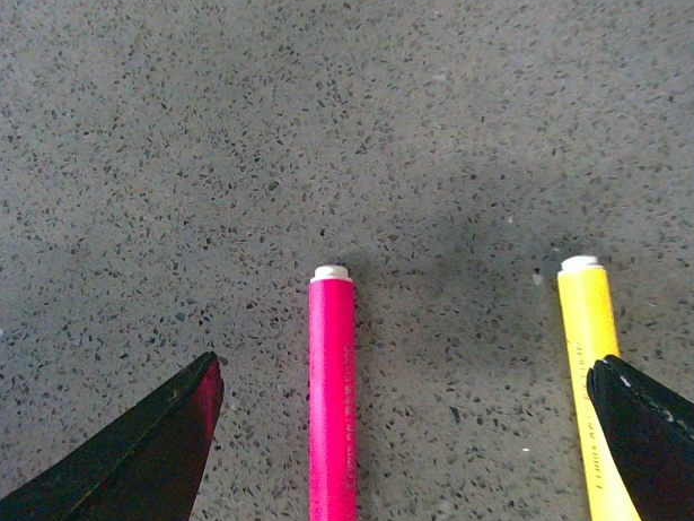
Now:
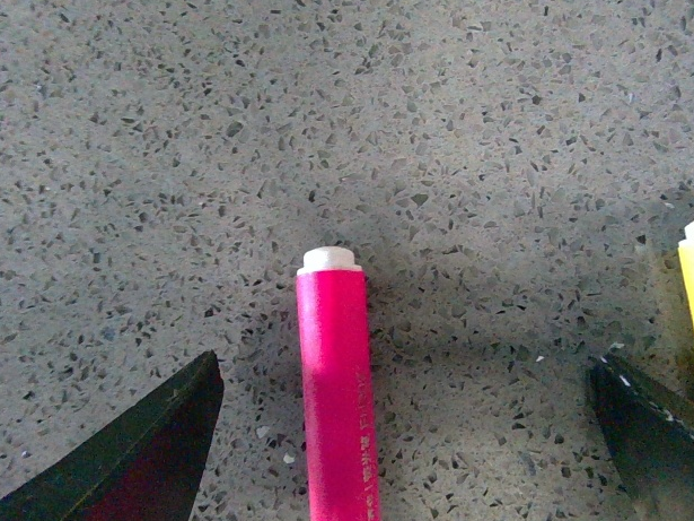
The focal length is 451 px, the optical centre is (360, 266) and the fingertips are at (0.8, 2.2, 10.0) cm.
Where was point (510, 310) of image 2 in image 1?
[449, 313]
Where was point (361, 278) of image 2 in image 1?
[352, 286]
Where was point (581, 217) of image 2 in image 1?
[498, 254]
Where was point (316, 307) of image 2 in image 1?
[321, 305]
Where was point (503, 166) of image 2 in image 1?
[449, 219]
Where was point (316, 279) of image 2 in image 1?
[322, 285]
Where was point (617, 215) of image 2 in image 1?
[522, 254]
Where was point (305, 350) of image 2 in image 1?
[313, 332]
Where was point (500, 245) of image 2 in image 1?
[444, 270]
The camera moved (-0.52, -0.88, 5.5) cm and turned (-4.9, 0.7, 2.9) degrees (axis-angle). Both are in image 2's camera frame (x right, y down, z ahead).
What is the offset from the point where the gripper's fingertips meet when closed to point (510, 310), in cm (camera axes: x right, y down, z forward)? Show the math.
Same point in image 1: (449, 313)
Lens distortion: small
Corrected for the turn = (449, 313) rotated by (4.9, -0.7, -2.9) degrees = (444, 270)
Disparity in x = 444 − 510 = -66 px
Pixels from centre = 444 − 360 = 84 px
Depth = (focal length × move right − pixels from centre × move ahead) ÷ disparity = (451 × (-0.52) − 84 × 5.5) ÷ (-66) = (-234.52 − 462) ÷ (-66) = -696.52 ÷ (-66) = 10.6 cm
Right of the camera = (x − centre x) × depth ÷ focal length = (510 − 360) × 10.6 ÷ 451 = 3.5 cm
Down from the camera = (y − centre y) × depth ÷ focal length = (310 − 266) × 10.6 ÷ 451 = 1.0 cm
From the fingertips = (right, down, depth) − fingertips = (3.5, 1.0, 10.6) − (0.8, 2.2, 10.0) = (2.7, -1.2, 0.6) cm
If I closed now, would that point be between the fingertips? maybe
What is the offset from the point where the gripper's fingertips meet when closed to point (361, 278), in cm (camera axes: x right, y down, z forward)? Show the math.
Same point in image 1: (352, 286)
Lens distortion: small
Corrected for the turn = (352, 286) rotated by (4.9, -0.7, -2.9) degrees = (347, 248)
Disparity in y = 248 − 278 = -30 px
Pixels from centre = 248 − 266 = -18 px
Depth = (focal length × move down − pixels from centre × move ahead) ÷ disparity = (451 × (-0.88) − (-18) × 5.5) ÷ (-30) = (-396.88 − (-99)) ÷ (-30) = -297.88 ÷ (-30) = 9.9 cm
Right of the camera = (x − centre x) × depth ÷ focal length = (361 − 360) × 9.9 ÷ 451 = 0.0 cm
Down from the camera = (y − centre y) × depth ÷ focal length = (278 − 266) × 9.9 ÷ 451 = 0.3 cm
From the fingertips = (right, down, depth) − fingertips = (0.0, 0.3, 9.9) − (0.8, 2.2, 10.0) = (-0.8, -1.9, -0.1) cm
If I closed now, would that point be between the fingertips? maybe
